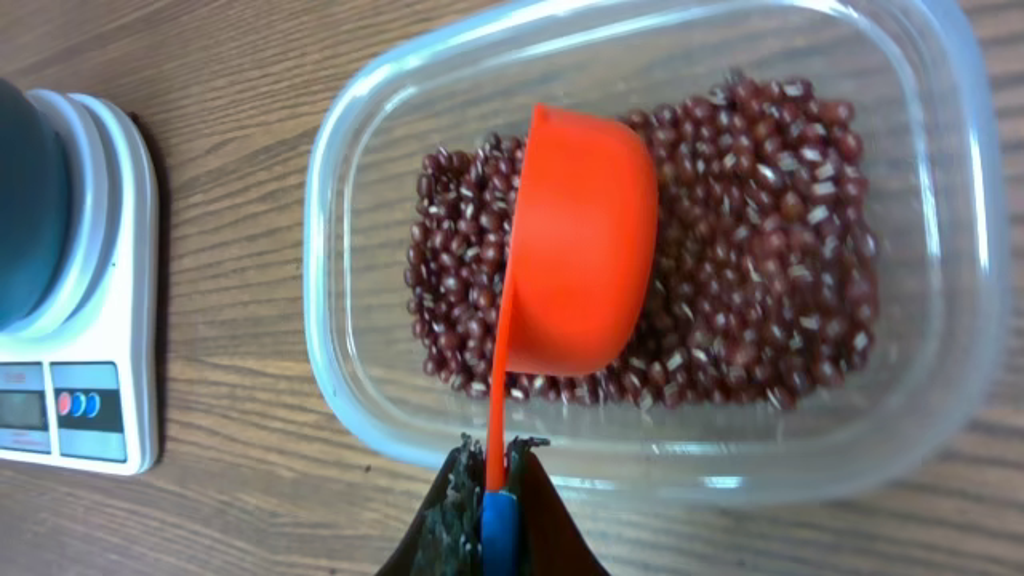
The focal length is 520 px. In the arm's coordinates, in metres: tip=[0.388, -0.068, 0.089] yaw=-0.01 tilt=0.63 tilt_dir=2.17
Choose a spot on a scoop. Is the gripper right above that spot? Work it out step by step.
Scoop: pixel (584, 224)
Going straight down, the gripper lands at: (615, 404)
Gap right in the picture ≈ 0.012 m (measured parallel to the ground, though from here the point appears left of the landing spot)
Gap up in the picture ≈ 0.047 m
Picture right, in the arm's axes = (cos(yaw), sin(yaw)) = (cos(-0.01), sin(-0.01)) = (1.000, -0.010)
Picture up, in the arm's axes = (-sin(yaw), cos(yaw)) = (0.010, 1.000)
Move = gap right × picture right + gap up × picture up = 0.012 × (1.000, -0.010) + 0.047 × (0.010, 1.000) = (0.012, 0.047) m
Goal = tip + move = (0.388, -0.068) + (0.012, 0.047) = (0.400, -0.021) m
Distance to move = √(0.012² + 0.047²) = 0.049 m
Lined up (within 0.02 m)? 0.049 ≥ 0.02, so no
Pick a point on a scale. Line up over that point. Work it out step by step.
Scale: pixel (76, 349)
Going straight down, the gripper lands at: (615, 404)
Gap right in the picture ≈ -0.299 m
Gap up in the picture ≈ 0.013 m
Picture right, in the arm's axes = (cos(yaw), sin(yaw)) = (cos(-0.01), sin(-0.01)) = (1.000, -0.010)
Picture up, in the arm's axes = (-sin(yaw), cos(yaw)) = (0.010, 1.000)
Move = gap right × picture right + gap up × picture up = -0.299 × (1.000, -0.010) + 0.013 × (0.010, 1.000) = (-0.299, 0.016) m
Goal = tip + move = (0.388, -0.068) + (-0.299, 0.016) = (0.089, -0.052) m
Distance to move = √((-0.299)² + 0.016²) = 0.299 m
Lined up before the move (within 0.02 m)? 0.299 ≥ 0.02, so no
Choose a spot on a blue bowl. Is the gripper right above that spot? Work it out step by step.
Blue bowl: pixel (34, 165)
Going straight down, the gripper lands at: (615, 404)
Gap right in the picture ≈ -0.265 m
Gap up in the picture ≈ 0.102 m
Picture right, in the arm's axes = (cos(yaw), sin(yaw)) = (cos(-0.01), sin(-0.01)) = (1.000, -0.010)
Picture up, in the arm's axes = (-sin(yaw), cos(yaw)) = (0.010, 1.000)
Move = gap right × picture right + gap up × picture up = -0.265 × (1.000, -0.010) + 0.102 × (0.010, 1.000) = (-0.264, 0.105) m
Goal = tip + move = (0.388, -0.068) + (-0.264, 0.105) = (0.124, 0.037) m
Distance to move = √((-0.264)² + 0.105²) = 0.284 m
Lined up (within 0.02 m)? 0.284 ≥ 0.02, so no
